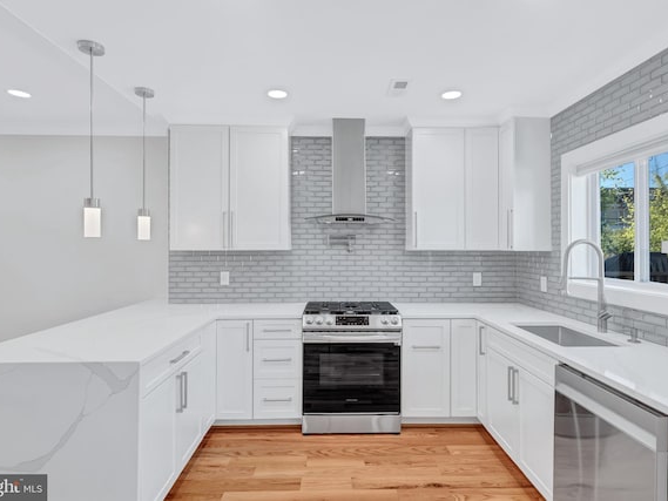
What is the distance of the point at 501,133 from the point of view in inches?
134

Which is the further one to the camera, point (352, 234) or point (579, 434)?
point (352, 234)

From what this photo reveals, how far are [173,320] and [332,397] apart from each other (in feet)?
4.34

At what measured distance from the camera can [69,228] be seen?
379 centimetres

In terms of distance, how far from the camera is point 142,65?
2.45 m

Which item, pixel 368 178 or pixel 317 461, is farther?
pixel 368 178

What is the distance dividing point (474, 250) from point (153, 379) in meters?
2.75

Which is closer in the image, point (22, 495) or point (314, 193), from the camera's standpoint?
point (22, 495)

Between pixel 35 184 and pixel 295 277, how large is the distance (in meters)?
2.57

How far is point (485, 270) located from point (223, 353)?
2.49 metres

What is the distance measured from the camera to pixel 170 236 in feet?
11.3

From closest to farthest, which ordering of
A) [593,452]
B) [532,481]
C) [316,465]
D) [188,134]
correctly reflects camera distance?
[593,452] < [532,481] < [316,465] < [188,134]

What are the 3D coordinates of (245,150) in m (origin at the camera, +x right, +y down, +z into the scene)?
(-0.76, -0.86, 3.45)

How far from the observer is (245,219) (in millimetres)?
3451

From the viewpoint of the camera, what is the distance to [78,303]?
380 centimetres

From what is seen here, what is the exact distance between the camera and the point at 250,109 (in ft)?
10.6

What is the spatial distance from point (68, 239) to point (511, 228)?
13.1 feet

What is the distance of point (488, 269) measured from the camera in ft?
12.5

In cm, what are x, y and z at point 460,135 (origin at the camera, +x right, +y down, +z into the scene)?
(111, -101, 346)

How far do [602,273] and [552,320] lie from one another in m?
0.64

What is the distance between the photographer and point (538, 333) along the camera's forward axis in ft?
9.08

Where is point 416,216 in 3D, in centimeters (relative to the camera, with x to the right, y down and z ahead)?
(72, -30, 348)

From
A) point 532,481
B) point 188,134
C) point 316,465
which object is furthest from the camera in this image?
point 188,134
